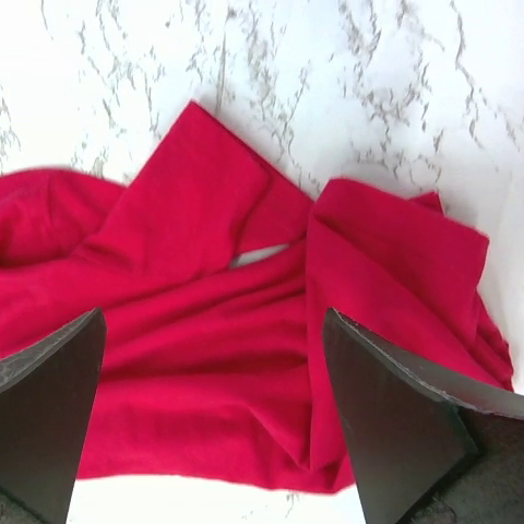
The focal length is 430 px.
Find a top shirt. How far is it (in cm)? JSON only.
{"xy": [215, 386], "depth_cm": 24.2}
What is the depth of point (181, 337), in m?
0.26
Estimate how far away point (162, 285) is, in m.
0.26
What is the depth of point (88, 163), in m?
0.27
